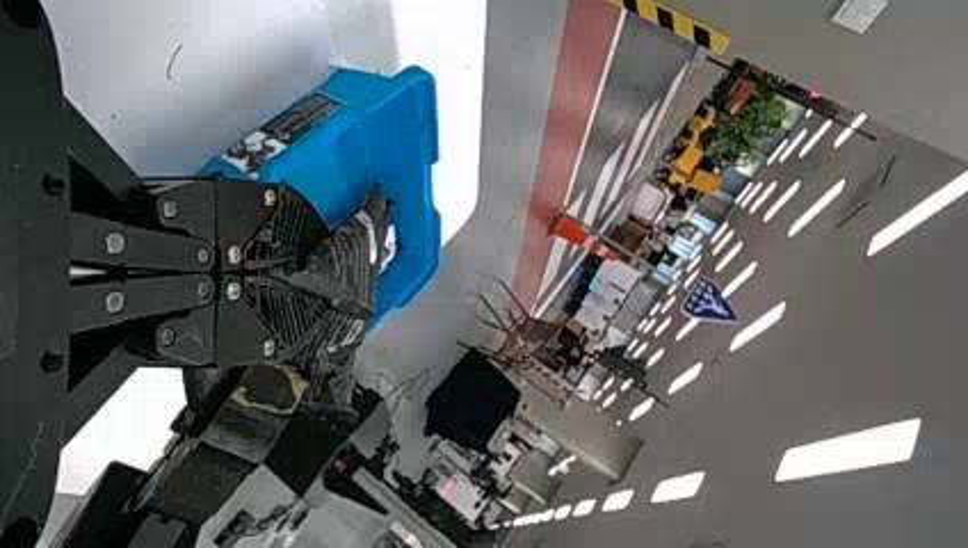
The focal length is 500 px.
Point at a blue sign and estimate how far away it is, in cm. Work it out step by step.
Location: (711, 302)
Edge pixels: (686, 300), (727, 300)
Apparent span = 727 - 686 = 41 px
Actual span ~ 35.6 cm
Depth = focal length * actual span / apparent span = 500 * 35.6 / 41 = 434.1 cm
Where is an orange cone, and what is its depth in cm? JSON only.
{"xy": [567, 229], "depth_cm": 500.6}
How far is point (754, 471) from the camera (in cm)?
396.5
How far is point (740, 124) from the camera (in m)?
9.29
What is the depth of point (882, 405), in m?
3.07
